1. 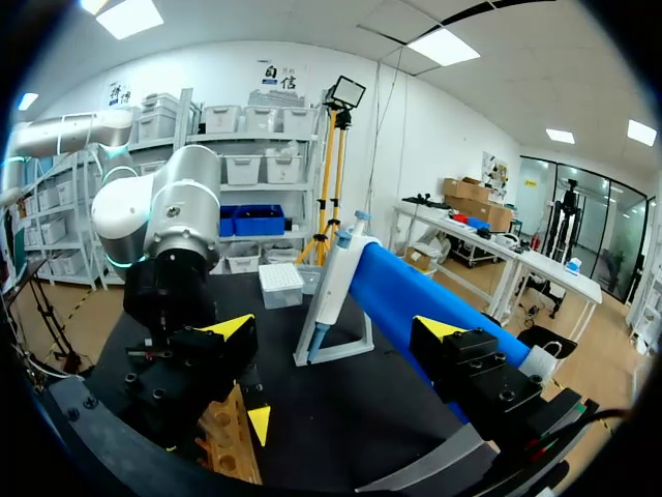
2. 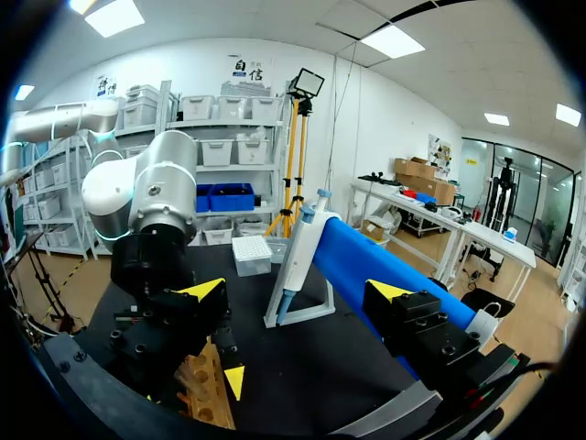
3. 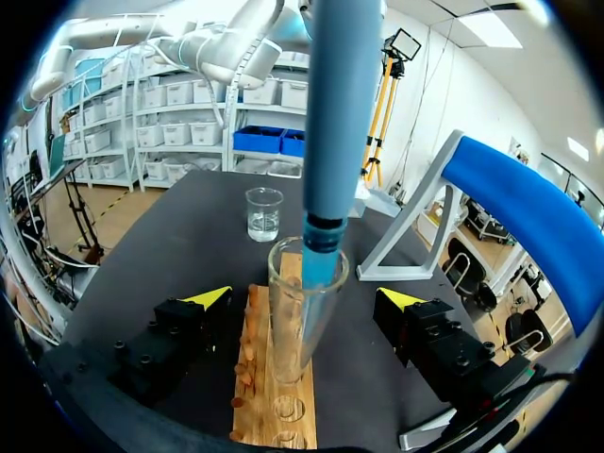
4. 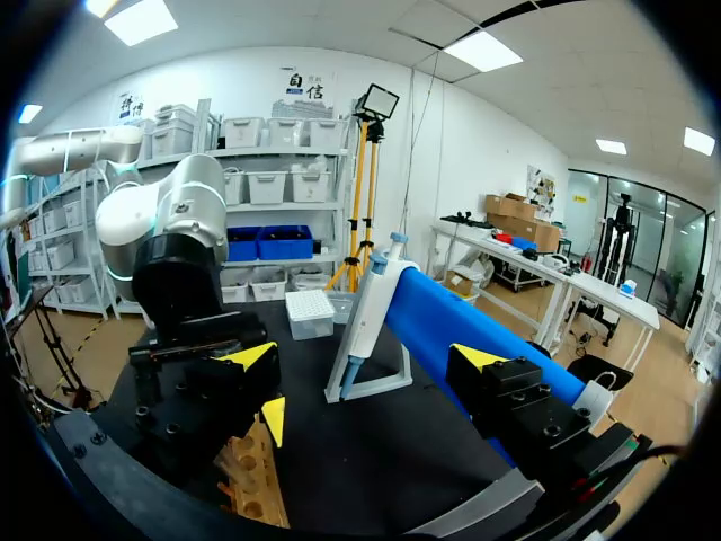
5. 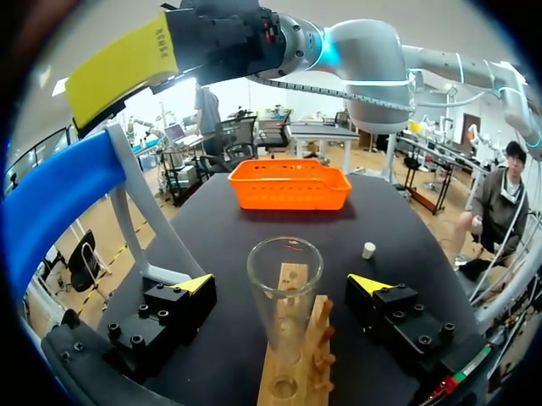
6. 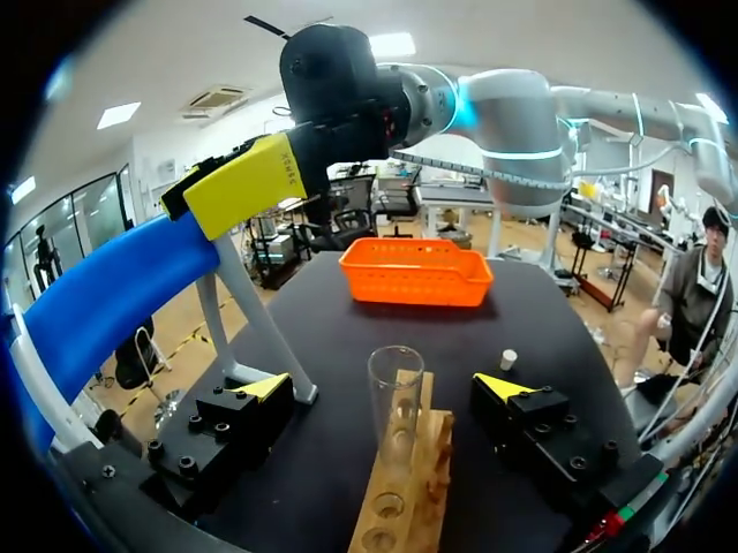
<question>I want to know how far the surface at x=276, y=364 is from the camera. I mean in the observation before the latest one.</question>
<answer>Approximately 15.7 cm.</answer>
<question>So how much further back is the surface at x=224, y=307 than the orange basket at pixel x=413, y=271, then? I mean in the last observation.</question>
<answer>Approximately 148.3 cm.</answer>
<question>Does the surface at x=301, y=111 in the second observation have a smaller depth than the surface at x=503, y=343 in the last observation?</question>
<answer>No.</answer>
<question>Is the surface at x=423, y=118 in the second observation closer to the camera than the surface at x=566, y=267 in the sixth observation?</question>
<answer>No.</answer>
